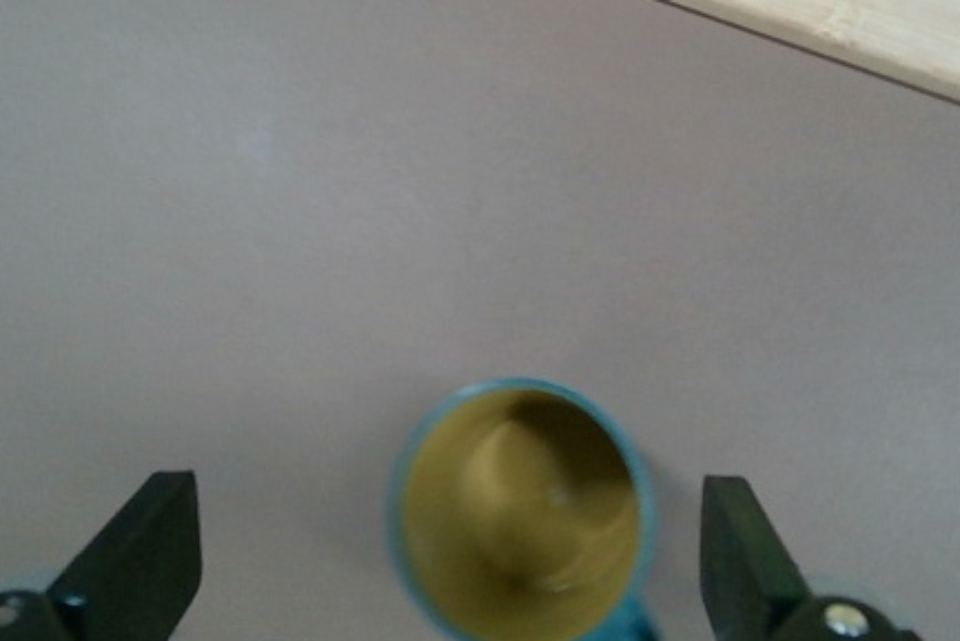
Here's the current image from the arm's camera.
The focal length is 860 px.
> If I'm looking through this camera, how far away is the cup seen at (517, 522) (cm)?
34 cm.
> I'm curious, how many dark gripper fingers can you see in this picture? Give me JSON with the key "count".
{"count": 2}
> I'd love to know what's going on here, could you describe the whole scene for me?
A mug with a blue rim and a yellowish inside sits on a plain greyish surface, seen from above. Dark gripper fingers reach in from the lower left and lower right, on either side of the mug. A pale, wood-like piece shows in the top right corner.
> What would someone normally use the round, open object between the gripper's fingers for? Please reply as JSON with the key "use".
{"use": "holding drinks"}
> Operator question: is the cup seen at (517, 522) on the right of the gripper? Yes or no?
Yes.
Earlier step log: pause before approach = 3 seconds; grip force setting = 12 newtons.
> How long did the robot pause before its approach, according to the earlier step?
It paused for 3 seconds before the approach.
